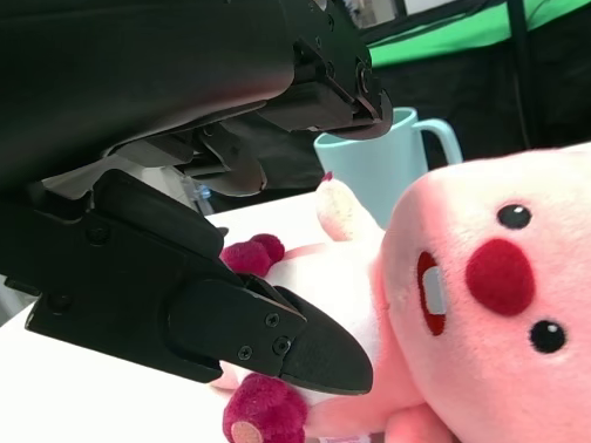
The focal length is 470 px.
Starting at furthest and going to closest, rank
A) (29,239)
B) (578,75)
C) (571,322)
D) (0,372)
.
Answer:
(578,75), (0,372), (571,322), (29,239)

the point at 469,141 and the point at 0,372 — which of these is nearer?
the point at 0,372

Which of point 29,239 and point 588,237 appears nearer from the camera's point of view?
point 29,239

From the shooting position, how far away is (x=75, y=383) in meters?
0.345

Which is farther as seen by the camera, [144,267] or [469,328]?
[469,328]

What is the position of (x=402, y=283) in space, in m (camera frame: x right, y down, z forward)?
(0.035, 0.020, 0.152)

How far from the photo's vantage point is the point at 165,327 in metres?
0.095

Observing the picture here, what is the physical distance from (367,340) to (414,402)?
0.030 metres

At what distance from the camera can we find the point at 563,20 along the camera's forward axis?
0.654 m

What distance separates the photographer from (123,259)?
0.296 ft

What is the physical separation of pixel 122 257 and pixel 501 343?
0.103 m

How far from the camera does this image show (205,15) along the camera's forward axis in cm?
6.8

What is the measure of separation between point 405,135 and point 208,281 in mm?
231

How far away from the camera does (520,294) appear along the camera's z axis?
13.0cm

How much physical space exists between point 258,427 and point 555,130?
728mm

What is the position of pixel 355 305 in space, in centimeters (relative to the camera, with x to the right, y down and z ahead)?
(2.1, 2.9, 16.2)

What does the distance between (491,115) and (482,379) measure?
686 millimetres

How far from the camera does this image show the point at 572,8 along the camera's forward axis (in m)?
0.647

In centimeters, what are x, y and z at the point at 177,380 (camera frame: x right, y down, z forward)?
(-7.6, 10.2, 30.2)

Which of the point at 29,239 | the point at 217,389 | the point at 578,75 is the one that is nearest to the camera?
the point at 29,239

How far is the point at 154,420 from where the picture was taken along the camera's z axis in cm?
27.3

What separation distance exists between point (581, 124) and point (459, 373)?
2.325 ft

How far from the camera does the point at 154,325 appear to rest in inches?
3.68
